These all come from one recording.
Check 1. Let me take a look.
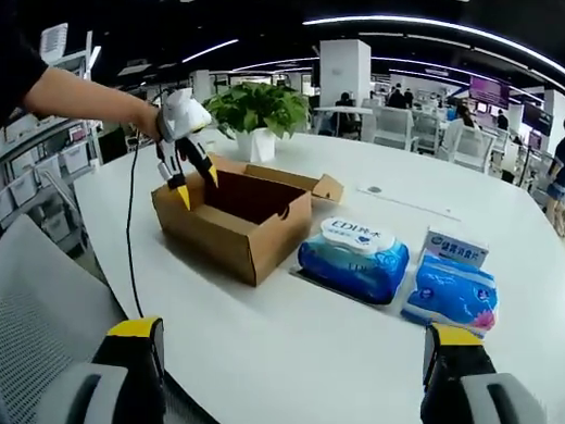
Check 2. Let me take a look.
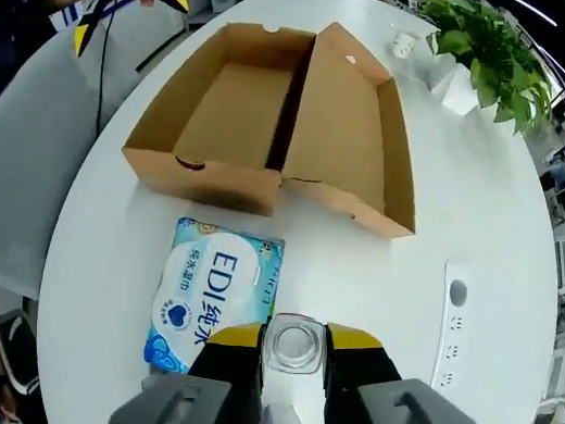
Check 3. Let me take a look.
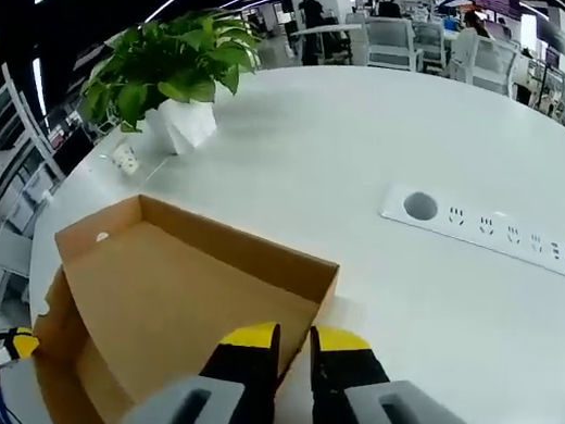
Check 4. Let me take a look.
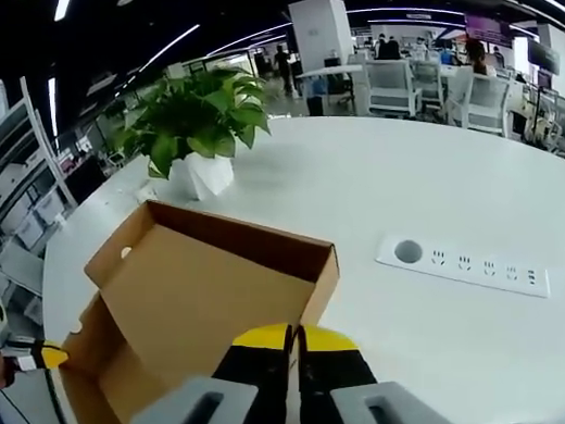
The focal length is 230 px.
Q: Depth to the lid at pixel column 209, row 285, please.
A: Approx. 8.0 inches
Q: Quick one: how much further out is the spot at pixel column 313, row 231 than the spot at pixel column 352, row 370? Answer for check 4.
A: Approx. 12.0 inches
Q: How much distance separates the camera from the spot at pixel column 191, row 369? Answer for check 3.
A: Approx. 5.0 inches
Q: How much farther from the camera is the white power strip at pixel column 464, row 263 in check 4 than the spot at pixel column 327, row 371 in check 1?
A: 1.6 inches
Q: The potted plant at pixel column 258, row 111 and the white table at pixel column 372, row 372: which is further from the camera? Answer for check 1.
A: The potted plant
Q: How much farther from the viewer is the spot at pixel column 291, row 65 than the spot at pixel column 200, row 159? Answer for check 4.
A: Approx. 166.8 inches
